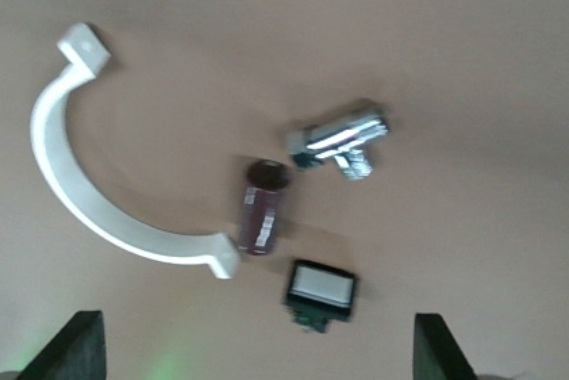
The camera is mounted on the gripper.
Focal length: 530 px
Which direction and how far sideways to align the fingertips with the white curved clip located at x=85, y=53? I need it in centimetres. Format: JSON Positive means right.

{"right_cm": -11}

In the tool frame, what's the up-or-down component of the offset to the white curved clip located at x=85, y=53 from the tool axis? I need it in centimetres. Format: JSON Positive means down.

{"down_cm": -10}

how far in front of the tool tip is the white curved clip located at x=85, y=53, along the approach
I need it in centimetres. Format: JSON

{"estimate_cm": 15}

